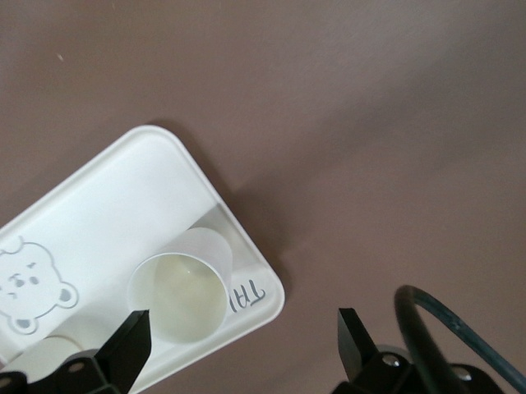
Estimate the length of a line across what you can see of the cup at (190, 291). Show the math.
Physical span ~ 7.3 cm
Edge pixels: (160, 250), (217, 328)
Apparent span = sqrt((217 - 160)**2 + (328 - 250)**2) = 97 px
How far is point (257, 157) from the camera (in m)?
0.286
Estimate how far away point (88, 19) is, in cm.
26.4
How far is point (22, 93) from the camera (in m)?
0.282
